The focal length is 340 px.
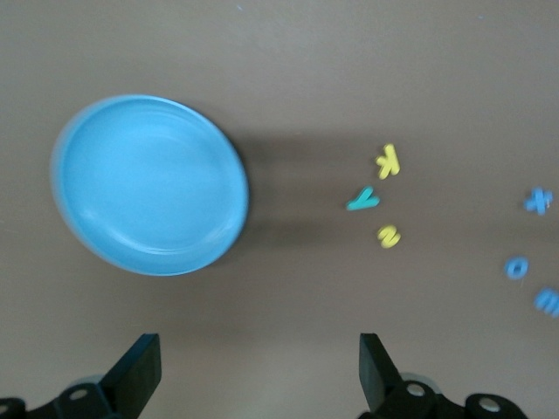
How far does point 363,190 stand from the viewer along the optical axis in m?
0.38

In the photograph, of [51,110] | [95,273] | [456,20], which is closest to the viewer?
[456,20]

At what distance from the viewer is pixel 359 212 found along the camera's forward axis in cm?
39.3

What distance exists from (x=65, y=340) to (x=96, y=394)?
0.43 m

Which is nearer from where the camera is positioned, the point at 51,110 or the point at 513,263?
the point at 51,110

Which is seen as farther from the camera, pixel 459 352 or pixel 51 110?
pixel 459 352

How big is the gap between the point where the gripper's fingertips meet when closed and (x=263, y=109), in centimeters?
25.3

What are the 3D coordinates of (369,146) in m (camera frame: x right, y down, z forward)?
(0.094, -0.073, 0.367)

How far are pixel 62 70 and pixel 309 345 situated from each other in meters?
0.43

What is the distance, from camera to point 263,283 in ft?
1.39

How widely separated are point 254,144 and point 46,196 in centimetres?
24.3

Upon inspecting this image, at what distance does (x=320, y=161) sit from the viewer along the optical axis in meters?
0.37

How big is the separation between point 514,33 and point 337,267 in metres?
0.30

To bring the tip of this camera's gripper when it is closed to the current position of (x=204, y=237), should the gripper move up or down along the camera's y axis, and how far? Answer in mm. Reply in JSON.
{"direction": "up", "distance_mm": 34}

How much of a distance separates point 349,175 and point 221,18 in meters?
0.20

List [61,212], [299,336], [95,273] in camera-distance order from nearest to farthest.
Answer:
[61,212] < [95,273] < [299,336]

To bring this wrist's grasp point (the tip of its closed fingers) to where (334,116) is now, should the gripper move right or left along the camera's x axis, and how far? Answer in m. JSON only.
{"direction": "right", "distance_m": 0.066}

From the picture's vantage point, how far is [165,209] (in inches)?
14.95

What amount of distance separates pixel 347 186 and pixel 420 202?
0.291 feet

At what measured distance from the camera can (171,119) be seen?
345 millimetres

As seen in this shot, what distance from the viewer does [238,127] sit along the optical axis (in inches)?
14.05

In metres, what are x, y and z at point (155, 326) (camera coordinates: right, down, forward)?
(-0.167, 0.149, 0.442)

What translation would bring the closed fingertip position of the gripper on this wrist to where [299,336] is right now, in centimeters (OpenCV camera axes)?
(3.3, 10.2, 28.7)

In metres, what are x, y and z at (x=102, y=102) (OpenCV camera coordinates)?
(-0.185, -0.114, 0.346)

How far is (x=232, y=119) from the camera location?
1.163ft

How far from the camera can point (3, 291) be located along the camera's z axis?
0.42m
